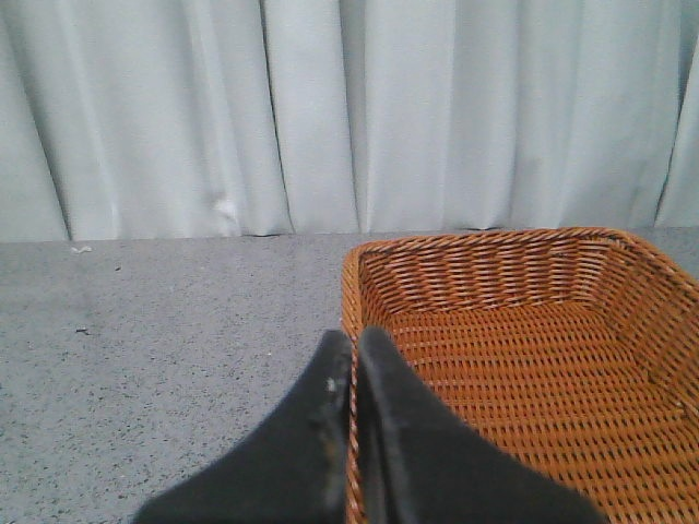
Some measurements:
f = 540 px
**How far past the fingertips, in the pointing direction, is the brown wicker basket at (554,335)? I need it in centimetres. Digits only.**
26.4

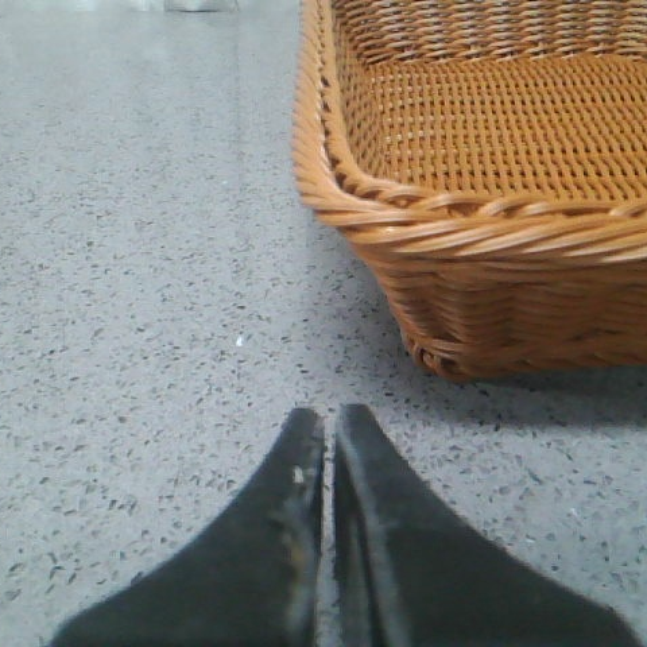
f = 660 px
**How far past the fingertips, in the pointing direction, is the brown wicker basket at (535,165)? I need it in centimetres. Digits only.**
19.9

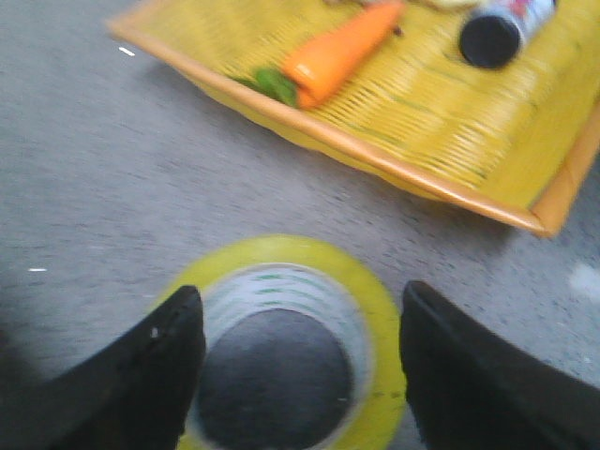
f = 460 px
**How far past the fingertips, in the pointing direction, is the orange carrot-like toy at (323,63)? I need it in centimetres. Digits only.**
22.6

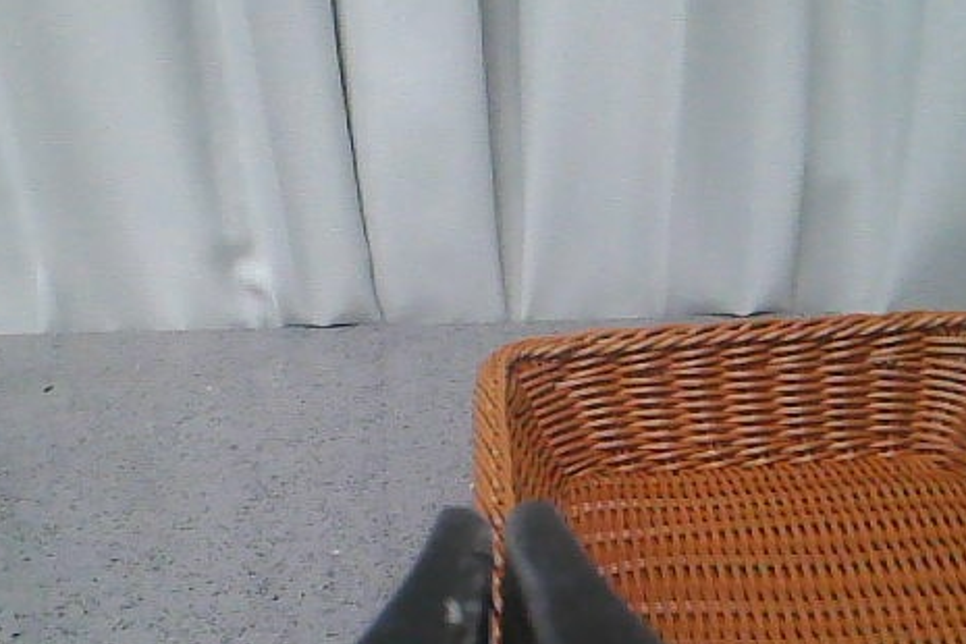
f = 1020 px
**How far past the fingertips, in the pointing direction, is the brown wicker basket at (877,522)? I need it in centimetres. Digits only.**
26.2

